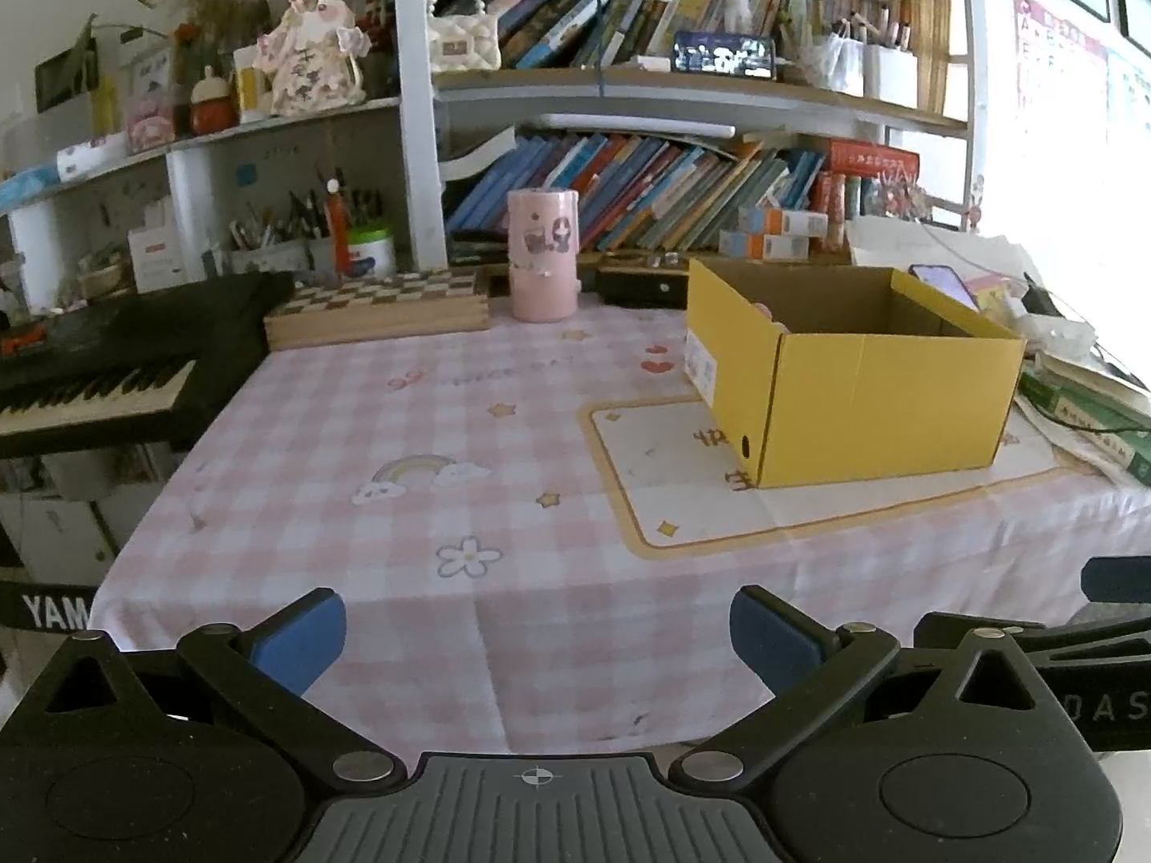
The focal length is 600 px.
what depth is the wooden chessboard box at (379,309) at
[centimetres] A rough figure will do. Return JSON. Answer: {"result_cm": 69}
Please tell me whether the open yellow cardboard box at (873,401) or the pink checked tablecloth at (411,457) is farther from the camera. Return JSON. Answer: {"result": "pink checked tablecloth"}
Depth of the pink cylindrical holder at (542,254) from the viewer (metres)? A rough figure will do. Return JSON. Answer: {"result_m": 0.69}
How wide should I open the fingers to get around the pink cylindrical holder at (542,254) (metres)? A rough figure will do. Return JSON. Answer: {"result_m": 0.08}
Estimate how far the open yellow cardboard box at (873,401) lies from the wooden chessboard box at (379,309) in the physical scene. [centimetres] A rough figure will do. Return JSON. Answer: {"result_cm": 55}
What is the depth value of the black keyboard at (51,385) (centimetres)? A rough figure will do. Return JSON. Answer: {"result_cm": 63}
